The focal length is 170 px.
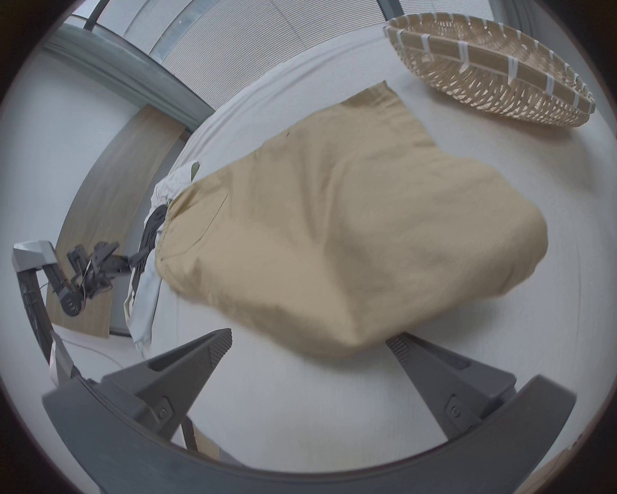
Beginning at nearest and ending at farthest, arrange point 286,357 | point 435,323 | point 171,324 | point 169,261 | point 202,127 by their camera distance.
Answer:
point 435,323 < point 286,357 < point 169,261 < point 171,324 < point 202,127

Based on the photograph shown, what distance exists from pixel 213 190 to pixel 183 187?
287mm

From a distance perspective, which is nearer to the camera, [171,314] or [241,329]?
[241,329]

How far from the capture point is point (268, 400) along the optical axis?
0.11 meters

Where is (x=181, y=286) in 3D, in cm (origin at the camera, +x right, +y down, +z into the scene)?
(-18.0, 5.4, 19.8)

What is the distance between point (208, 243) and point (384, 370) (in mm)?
214

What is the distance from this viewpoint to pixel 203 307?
0.20 metres

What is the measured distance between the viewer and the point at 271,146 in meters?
0.20

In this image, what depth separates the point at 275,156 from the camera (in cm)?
18.7

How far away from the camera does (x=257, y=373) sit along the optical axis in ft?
0.41

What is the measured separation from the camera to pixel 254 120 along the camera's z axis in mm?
323

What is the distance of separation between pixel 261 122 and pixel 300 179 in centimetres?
26.4

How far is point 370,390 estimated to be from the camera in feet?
0.27

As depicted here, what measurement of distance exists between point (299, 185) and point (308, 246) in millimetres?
63

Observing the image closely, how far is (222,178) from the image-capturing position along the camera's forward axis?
0.25m

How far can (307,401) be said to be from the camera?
9.8 centimetres

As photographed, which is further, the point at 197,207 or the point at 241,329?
the point at 197,207

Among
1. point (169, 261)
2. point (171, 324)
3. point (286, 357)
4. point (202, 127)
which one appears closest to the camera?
point (286, 357)

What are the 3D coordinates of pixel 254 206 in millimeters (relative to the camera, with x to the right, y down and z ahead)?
(-63, -48, 188)

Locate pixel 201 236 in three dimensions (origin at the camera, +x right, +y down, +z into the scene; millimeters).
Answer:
(-143, -16, 202)

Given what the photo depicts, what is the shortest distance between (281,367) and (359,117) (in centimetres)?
25.6

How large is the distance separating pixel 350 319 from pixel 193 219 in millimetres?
282

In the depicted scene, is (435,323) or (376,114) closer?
(435,323)
